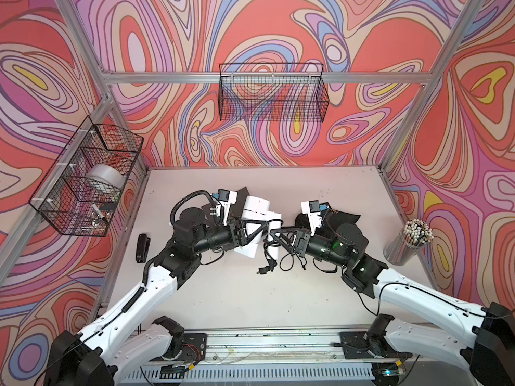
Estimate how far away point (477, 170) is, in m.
0.742
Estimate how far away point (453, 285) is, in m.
0.849
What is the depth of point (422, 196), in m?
0.998
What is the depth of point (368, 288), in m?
0.564
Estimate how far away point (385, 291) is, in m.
0.522
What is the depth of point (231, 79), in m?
0.893
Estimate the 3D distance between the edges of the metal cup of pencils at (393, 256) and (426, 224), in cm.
15.5
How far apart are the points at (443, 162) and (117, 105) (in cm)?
122.1
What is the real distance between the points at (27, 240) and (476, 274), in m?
1.214
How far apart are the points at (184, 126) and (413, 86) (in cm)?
92.9
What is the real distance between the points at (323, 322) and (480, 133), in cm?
73.9
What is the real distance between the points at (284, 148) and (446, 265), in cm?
76.8
